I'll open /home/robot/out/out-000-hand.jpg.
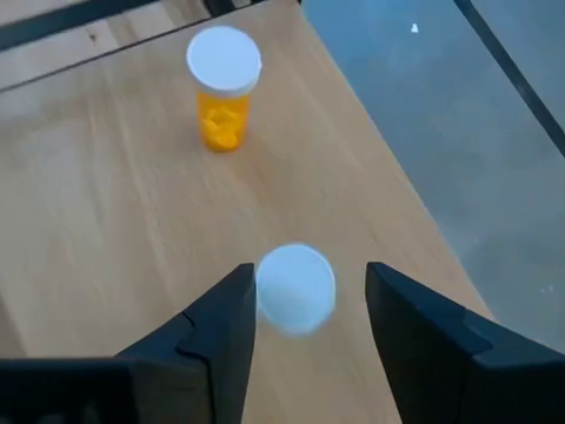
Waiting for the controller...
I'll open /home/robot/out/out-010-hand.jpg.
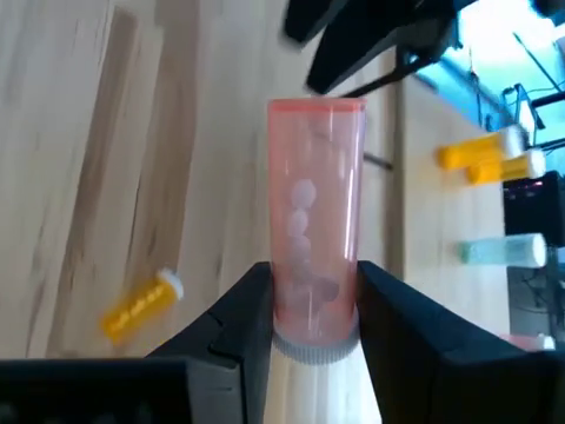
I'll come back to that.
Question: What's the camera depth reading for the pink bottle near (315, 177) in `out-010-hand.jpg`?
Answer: The pink bottle near (315, 177) in `out-010-hand.jpg` sits about 9.3 cm away.

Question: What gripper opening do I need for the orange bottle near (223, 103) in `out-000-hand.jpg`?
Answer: 2.1 cm

